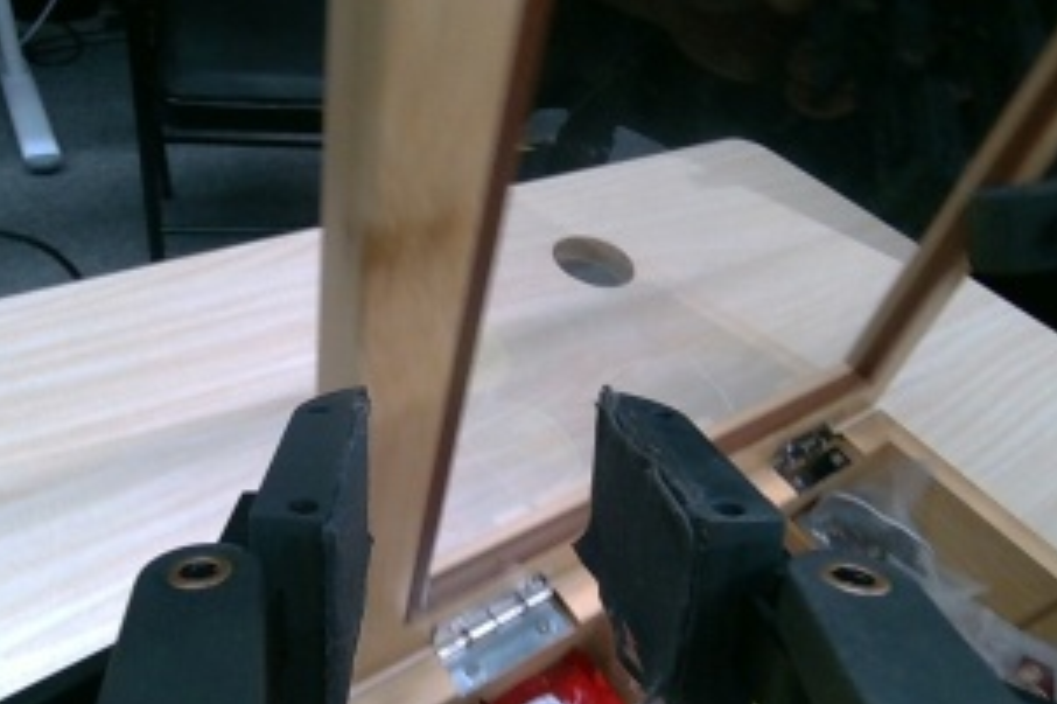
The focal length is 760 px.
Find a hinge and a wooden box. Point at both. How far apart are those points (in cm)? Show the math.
Hinge: at (488, 639), depth ≈ 19.4 cm
Wooden box: at (890, 359), depth ≈ 26.6 cm
Offset in the image plane ≈ 16.7 cm
Depth offset = 26.6 - 19.4 = 7.2 cm
Straight-line distance = √(offset in the image plane² + depth offset²) = √(16.7² + 7.2²) = 18.2 cm
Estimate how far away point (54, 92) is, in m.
1.70
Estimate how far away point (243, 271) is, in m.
0.39
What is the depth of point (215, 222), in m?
1.47
